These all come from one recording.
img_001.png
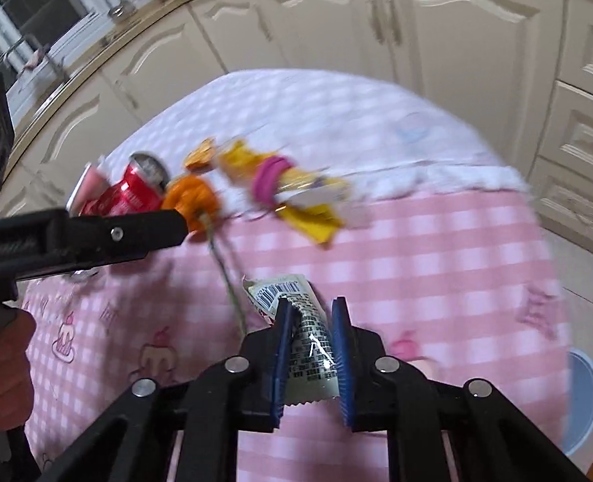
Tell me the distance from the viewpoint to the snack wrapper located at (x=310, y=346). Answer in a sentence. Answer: From where the picture was taken, the snack wrapper located at (x=310, y=346) is about 11.2 centimetres away.
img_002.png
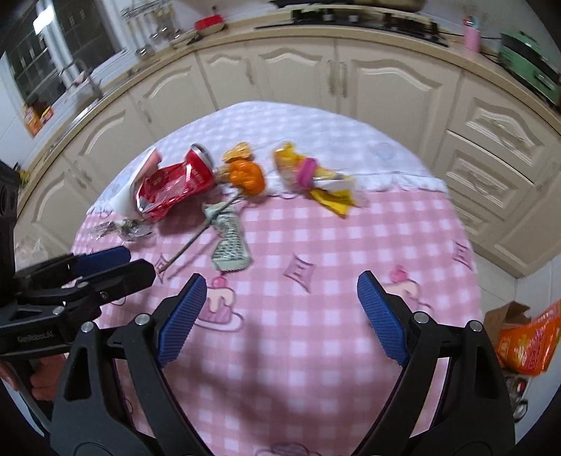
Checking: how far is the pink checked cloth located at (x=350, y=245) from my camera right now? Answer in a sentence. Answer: The pink checked cloth located at (x=350, y=245) lies at roughly 17.9 centimetres from the camera.
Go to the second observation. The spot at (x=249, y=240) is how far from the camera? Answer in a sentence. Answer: The range from the camera to the spot at (x=249, y=240) is 20.0 centimetres.
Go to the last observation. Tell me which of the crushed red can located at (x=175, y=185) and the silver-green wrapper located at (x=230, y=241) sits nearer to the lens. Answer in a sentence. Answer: Measured from the camera, the closer of the crushed red can located at (x=175, y=185) and the silver-green wrapper located at (x=230, y=241) is the silver-green wrapper.
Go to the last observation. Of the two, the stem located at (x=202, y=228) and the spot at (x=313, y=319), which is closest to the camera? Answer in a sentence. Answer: Of the two, the stem located at (x=202, y=228) and the spot at (x=313, y=319), the one nearest the camera is the spot at (x=313, y=319).
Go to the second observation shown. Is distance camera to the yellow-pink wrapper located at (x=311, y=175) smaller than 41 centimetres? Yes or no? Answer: Yes.
